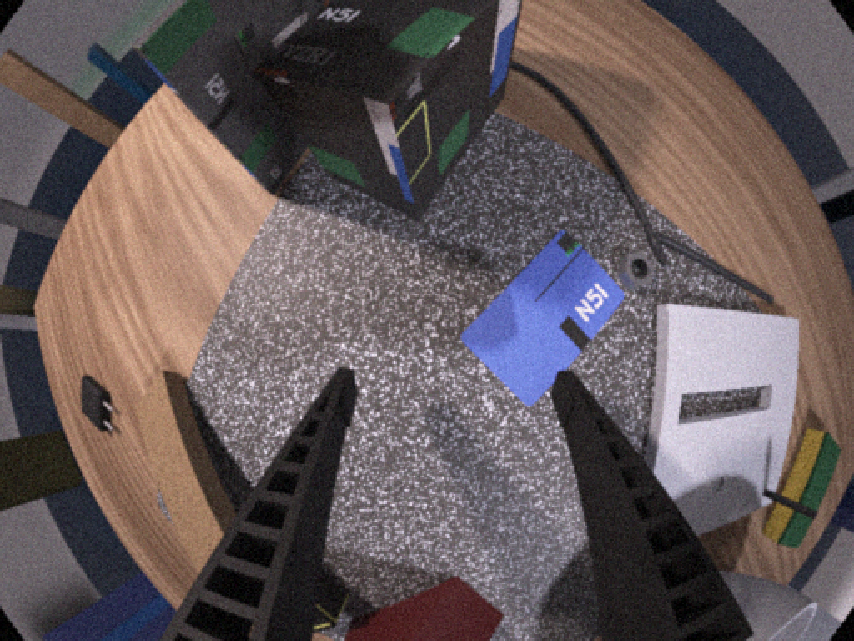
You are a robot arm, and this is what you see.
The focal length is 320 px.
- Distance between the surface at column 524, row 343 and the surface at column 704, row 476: 16 centimeters
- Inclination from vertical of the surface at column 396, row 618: 0 degrees
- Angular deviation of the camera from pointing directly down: 5 degrees
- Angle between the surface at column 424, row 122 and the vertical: 0 degrees
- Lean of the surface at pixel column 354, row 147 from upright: 0 degrees
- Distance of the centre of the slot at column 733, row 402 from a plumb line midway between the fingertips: 19 centimeters
